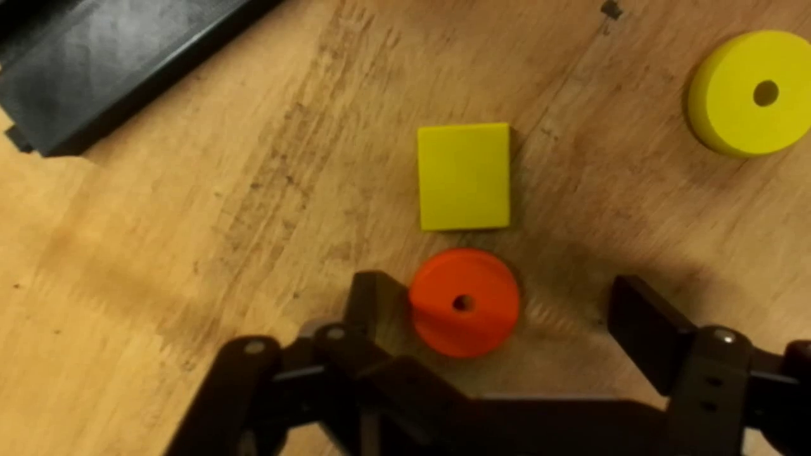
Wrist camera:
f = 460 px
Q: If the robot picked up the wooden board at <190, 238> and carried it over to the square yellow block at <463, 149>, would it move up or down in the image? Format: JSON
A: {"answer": "up"}
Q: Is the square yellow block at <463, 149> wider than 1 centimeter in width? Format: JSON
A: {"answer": true}
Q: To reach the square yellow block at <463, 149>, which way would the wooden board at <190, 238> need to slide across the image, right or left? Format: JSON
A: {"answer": "right"}
